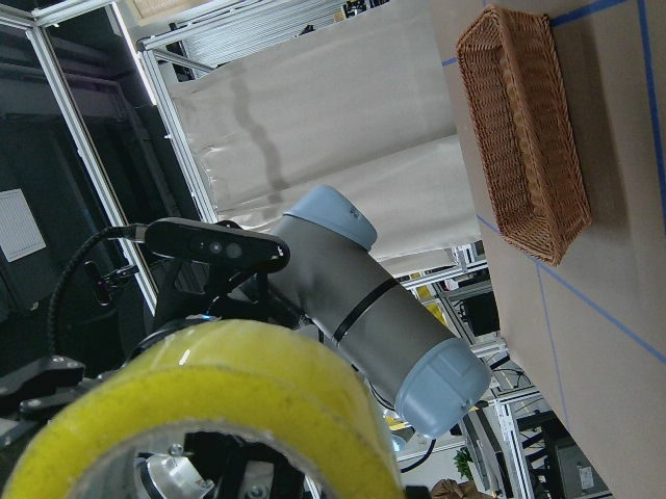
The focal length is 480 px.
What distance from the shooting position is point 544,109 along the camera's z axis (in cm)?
59.5

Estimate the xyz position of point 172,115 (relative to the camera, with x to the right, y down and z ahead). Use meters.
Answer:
(-0.592, -0.486, 1.766)

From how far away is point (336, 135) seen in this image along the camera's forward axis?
1.770m

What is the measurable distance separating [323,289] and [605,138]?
0.390 metres

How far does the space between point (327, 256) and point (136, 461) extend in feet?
0.812

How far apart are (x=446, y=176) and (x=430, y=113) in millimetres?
232

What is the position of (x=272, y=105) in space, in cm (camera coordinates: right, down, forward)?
(-22.2, -52.0, 175.3)

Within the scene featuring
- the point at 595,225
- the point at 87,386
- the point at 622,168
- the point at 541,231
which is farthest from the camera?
the point at 541,231

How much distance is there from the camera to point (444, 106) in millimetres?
1714

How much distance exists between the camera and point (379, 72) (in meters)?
1.695

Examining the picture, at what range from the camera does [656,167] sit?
0.469m

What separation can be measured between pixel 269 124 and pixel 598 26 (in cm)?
139.5

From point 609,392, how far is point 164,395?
805 millimetres

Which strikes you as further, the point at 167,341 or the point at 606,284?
the point at 606,284

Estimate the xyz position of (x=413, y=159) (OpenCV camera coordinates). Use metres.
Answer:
(0.294, -0.322, 1.753)

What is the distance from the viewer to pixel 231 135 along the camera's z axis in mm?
1792

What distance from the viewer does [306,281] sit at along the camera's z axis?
38.4cm

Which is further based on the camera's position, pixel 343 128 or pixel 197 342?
pixel 343 128

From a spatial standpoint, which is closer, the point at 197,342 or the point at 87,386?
the point at 197,342

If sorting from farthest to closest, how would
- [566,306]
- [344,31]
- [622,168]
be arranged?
[344,31]
[566,306]
[622,168]

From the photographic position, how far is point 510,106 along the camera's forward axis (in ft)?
2.557

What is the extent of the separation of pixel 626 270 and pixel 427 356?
1.196ft

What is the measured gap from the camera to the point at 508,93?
2.499 feet
